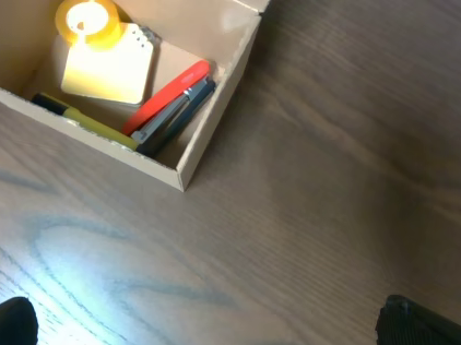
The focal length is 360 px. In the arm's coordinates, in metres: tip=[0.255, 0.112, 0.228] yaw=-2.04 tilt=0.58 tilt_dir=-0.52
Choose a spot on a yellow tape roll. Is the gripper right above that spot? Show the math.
Yellow tape roll: at (89, 25)
Spot straight below the gripper: (196, 271)
Offset right in the image ≈ -0.104 m
Offset up in the image ≈ 0.227 m
Image right, in the arm's axes = (cos(yaw), sin(yaw)) = (cos(-2.04), sin(-2.04)) = (-0.452, -0.892)
Image up, in the arm's axes = (-sin(yaw), cos(yaw)) = (0.892, -0.452)
Move = offset right × image right + offset up × image up = -0.104 × (-0.452, -0.892) + 0.227 × (0.892, -0.452) = (0.249, -0.010) m
New position = tip + move = (0.255, 0.112) + (0.249, -0.010) = (0.504, 0.102) m
Distance to move = √(0.249² + (-0.010)²) = 0.249 m
Lined up (within 0.02 m)? 0.249 ≥ 0.02, so no
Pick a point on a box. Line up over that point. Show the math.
Box: at (3, 47)
Spot straight below the gripper: (196, 271)
Offset right in the image ≈ -0.164 m
Offset up in the image ≈ 0.186 m
Image right, in the arm's axes = (cos(yaw), sin(yaw)) = (cos(-2.04), sin(-2.04)) = (-0.452, -0.892)
Image up, in the arm's axes = (-sin(yaw), cos(yaw)) = (0.892, -0.452)
Move = offset right × image right + offset up × image up = -0.164 × (-0.452, -0.892) + 0.186 × (0.892, -0.452) = (0.240, 0.062) m
New position = tip + move = (0.255, 0.112) + (0.240, 0.062) = (0.495, 0.174) m
Distance to move = √(0.240² + 0.062²) = 0.248 m
Lined up before the move (within 0.02 m)? 0.248 ≥ 0.02, so no
